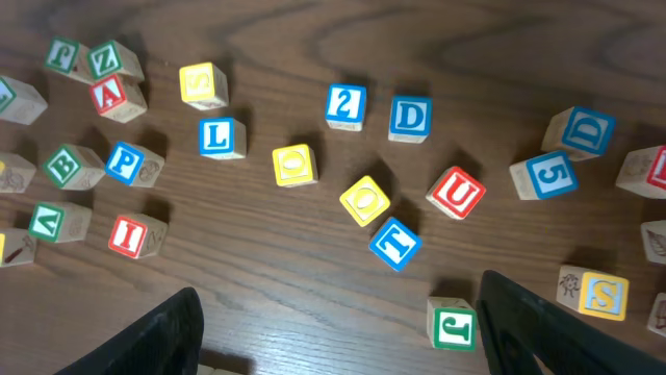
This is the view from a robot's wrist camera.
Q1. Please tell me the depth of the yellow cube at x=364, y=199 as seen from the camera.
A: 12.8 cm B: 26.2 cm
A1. B

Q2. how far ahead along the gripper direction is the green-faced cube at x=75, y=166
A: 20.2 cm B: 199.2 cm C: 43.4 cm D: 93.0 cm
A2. A

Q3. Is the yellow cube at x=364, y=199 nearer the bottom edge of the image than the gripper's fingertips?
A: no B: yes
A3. A

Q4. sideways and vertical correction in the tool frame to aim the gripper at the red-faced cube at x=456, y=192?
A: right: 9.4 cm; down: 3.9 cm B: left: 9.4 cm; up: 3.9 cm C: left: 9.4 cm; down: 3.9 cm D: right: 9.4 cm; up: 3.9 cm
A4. A

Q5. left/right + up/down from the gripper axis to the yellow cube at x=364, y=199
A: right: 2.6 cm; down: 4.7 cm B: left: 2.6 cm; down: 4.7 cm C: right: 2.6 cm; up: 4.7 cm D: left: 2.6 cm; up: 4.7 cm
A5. A

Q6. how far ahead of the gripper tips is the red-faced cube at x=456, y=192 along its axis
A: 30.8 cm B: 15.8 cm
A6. B

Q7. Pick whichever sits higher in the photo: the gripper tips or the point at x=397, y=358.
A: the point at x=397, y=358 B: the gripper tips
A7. B

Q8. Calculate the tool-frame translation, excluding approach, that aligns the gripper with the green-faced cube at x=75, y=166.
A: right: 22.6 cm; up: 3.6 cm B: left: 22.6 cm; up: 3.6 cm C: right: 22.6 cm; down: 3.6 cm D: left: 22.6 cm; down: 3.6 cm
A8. D

